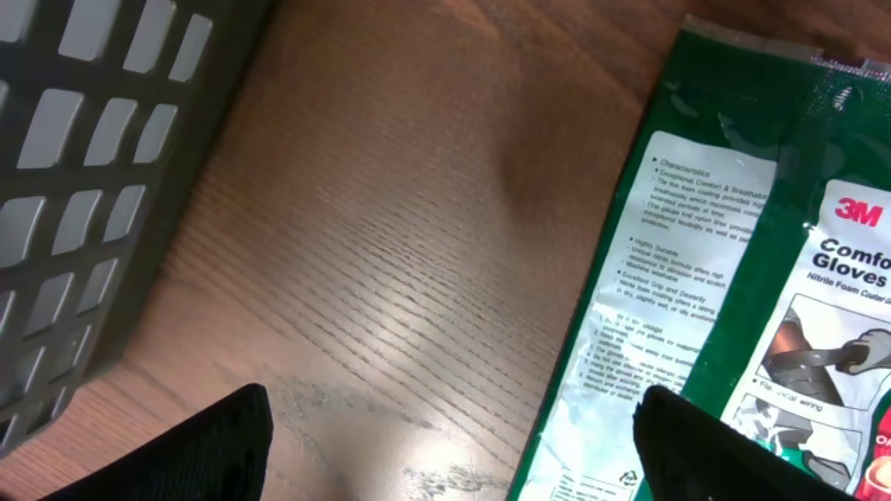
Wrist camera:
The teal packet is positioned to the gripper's right.
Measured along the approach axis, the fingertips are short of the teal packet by 87 millimetres.
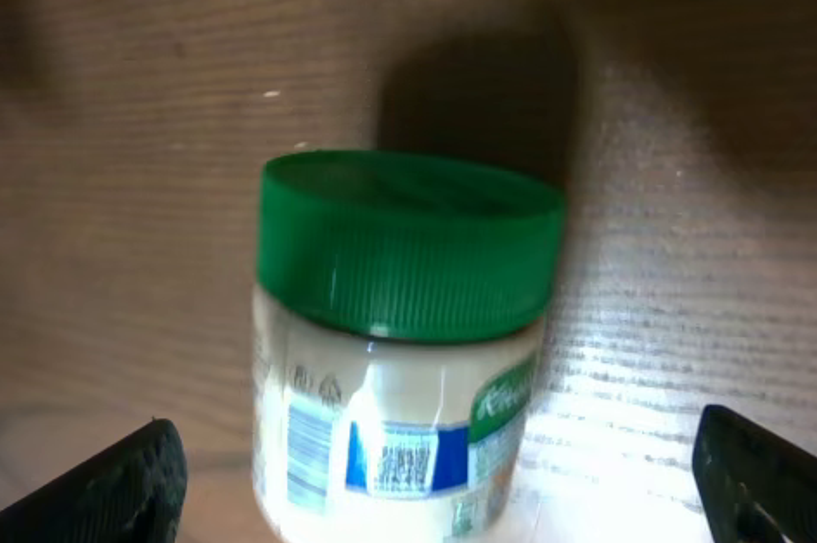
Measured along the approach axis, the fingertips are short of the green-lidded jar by 16 millimetres.
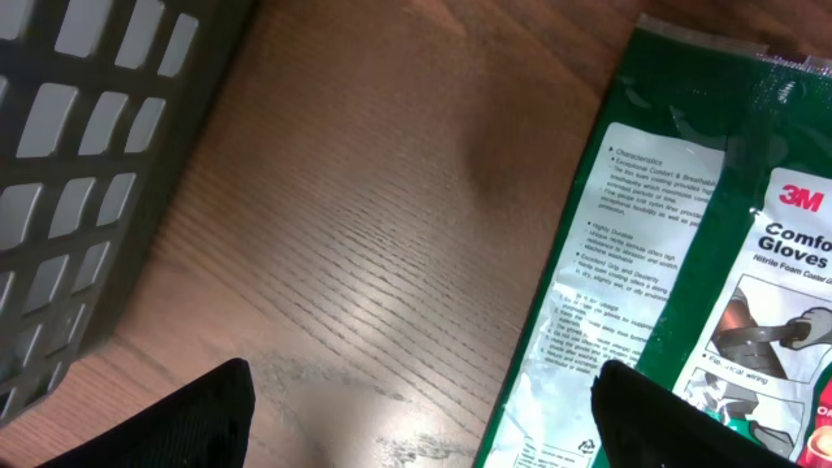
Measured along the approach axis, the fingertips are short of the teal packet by 87 millimetres.
